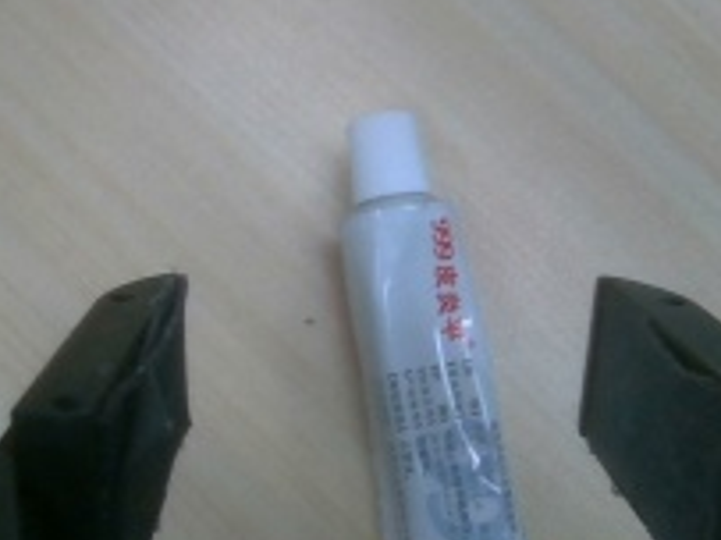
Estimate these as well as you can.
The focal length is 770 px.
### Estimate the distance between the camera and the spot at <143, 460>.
Maybe 7.7 cm.

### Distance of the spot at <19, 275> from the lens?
Roughly 15.4 cm.

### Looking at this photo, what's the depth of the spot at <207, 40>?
Estimated at 16.1 cm.

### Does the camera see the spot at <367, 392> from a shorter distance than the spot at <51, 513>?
no

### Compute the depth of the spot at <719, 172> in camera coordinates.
It's about 16.6 cm away.

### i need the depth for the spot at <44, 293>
About 15.4 cm.

